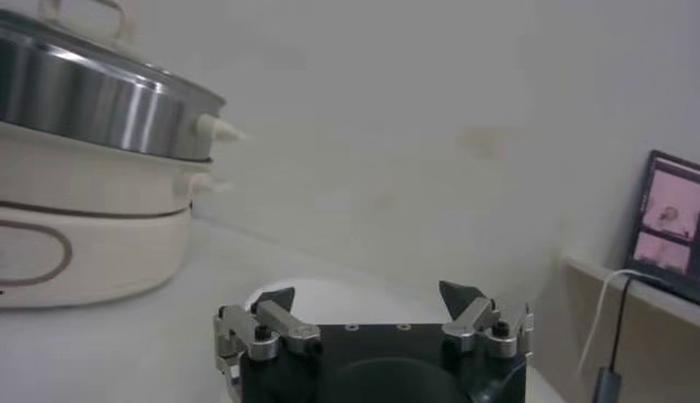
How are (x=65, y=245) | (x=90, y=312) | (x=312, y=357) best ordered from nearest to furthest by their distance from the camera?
(x=312, y=357) < (x=65, y=245) < (x=90, y=312)

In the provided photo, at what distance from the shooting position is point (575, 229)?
2.441 ft

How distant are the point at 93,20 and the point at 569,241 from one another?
3.456 ft

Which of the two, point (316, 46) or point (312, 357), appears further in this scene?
point (316, 46)

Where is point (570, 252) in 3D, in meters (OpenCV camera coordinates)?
(0.457, 0.093, 0.751)

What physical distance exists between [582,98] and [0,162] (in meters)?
0.861

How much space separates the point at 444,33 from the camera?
686 mm

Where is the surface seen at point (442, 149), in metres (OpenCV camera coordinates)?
(0.178, -0.116, 0.714)

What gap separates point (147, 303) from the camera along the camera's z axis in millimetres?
370

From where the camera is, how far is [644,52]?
70.0 centimetres

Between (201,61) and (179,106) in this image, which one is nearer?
(179,106)

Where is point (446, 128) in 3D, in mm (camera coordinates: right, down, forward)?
(185, -156, 709)

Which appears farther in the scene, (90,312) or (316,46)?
(316,46)

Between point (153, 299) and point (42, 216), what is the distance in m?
0.140

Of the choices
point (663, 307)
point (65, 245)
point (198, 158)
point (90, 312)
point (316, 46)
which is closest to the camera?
point (65, 245)

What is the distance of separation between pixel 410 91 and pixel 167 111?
1.599 ft

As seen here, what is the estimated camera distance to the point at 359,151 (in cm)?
71.1

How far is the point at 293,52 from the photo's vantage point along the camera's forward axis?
0.703 metres

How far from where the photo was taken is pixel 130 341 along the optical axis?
306 mm

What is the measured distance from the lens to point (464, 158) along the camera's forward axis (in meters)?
0.718

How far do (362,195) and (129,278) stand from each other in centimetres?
45.2

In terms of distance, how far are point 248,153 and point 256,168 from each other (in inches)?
1.24

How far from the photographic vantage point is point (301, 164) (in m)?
0.712
